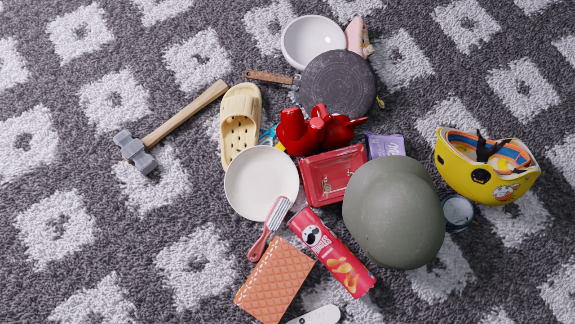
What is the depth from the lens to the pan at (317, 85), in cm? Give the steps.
Edge pixels: (247, 78), (357, 53)
Actual span across the view ≈ 28.9 cm
Apparent span = sqrt((357 - 247)^2 + (78 - 53)^2) = 113 px
Focal length ≈ 410 px
Distance from the camera = focal length * actual span / apparent span = 410 * 28.9 / 113 = 104.9 cm
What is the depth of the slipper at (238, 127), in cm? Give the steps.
Edge pixels: (227, 90), (227, 168)
Actual span across the view ≈ 19.7 cm
Apparent span = 168 - 90 = 78 px
Distance from the camera = focal length * actual span / apparent span = 410 * 19.7 / 78 = 103.6 cm
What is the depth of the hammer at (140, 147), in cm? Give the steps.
Edge pixels: (120, 150), (228, 88)
Actual span across the view ≈ 32.0 cm
Apparent span = sqrt((228 - 120)^2 + (150 - 88)^2) = 125 px
Distance from the camera = focal length * actual span / apparent span = 410 * 32.0 / 125 = 105.0 cm
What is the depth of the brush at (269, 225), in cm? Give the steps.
Edge pixels: (286, 197), (249, 260)
Actual span across the view ≈ 17.1 cm
Apparent span = sqrt((286 - 249)^2 + (260 - 197)^2) = 73 px
Distance from the camera = focal length * actual span / apparent span = 410 * 17.1 / 73 = 96.0 cm
